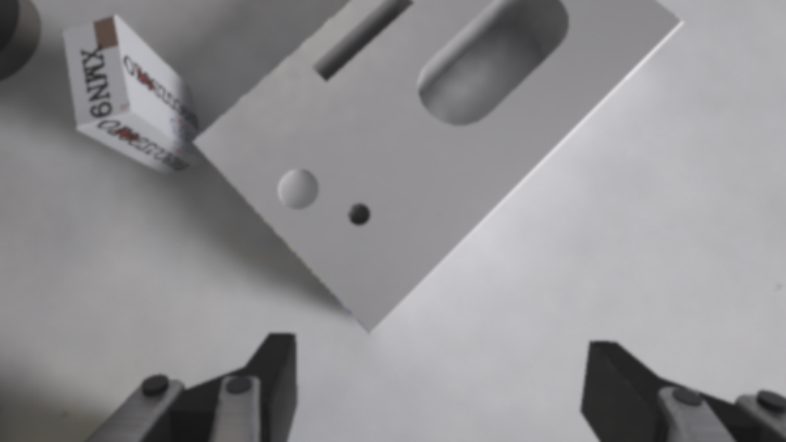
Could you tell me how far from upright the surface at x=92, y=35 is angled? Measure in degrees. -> 90°
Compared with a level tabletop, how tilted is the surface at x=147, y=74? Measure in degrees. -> 90°
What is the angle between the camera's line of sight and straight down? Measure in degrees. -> 8°
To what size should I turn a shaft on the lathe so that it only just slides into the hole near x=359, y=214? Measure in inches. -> 0.4 inches
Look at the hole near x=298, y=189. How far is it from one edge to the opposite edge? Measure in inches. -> 0.7 inches
